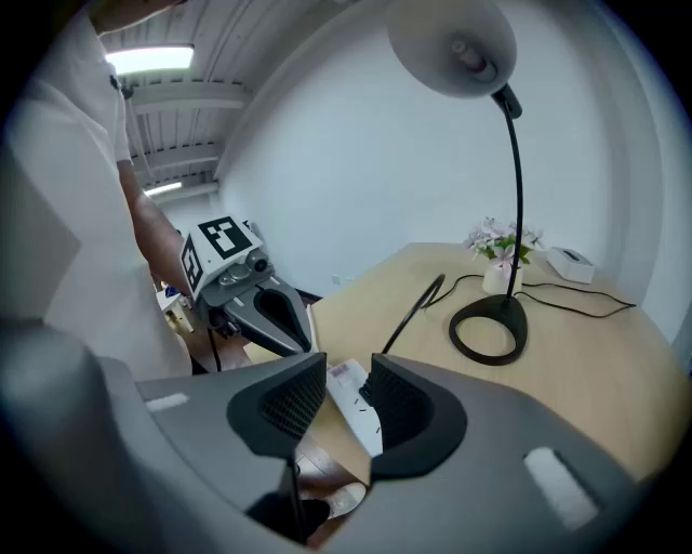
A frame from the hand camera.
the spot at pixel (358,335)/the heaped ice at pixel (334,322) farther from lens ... No heaped ice visible.
